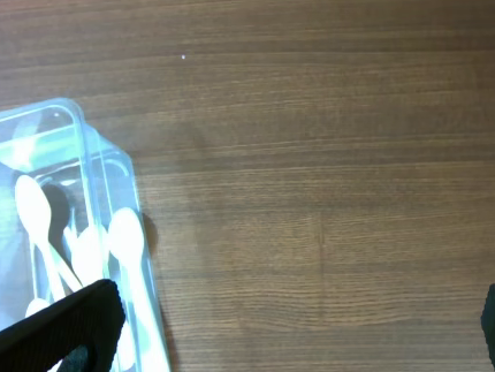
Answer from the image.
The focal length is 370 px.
The fingertips would draw even with the white spoon at column 32, row 204 after a forward move of 22.4 centimetres.
With the gripper as reference, the white spoon at column 32, row 204 sits to the left.
